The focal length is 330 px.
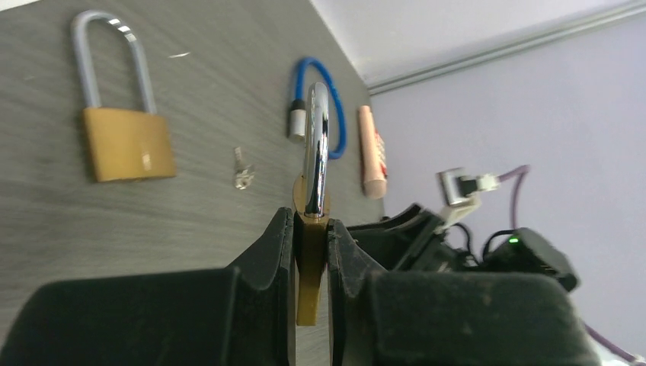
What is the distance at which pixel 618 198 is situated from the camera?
702 millimetres

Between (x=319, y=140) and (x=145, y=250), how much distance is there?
171 mm

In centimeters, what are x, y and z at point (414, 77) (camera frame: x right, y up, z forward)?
(26.4, 30.6, 94.4)

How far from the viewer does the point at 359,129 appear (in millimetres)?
790

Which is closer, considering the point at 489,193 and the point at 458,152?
the point at 489,193

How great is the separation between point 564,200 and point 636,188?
0.129m

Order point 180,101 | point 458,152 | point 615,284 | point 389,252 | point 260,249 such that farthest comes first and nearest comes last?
point 458,152
point 615,284
point 389,252
point 180,101
point 260,249

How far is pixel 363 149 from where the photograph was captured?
2.487ft

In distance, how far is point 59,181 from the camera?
18.2 cm

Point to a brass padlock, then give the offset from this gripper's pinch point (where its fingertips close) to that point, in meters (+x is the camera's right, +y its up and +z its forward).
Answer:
(310, 282), offset (-0.002, -0.019, -0.026)

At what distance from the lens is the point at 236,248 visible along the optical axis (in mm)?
307

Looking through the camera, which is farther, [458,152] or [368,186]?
[458,152]

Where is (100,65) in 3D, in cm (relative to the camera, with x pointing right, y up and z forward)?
(-14.9, 7.9, 21.8)

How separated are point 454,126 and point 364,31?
0.346m

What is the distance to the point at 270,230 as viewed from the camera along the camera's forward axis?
4.57 inches

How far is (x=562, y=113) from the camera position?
78.4cm

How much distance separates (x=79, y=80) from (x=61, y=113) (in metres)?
0.027

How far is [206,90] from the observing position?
0.311 metres
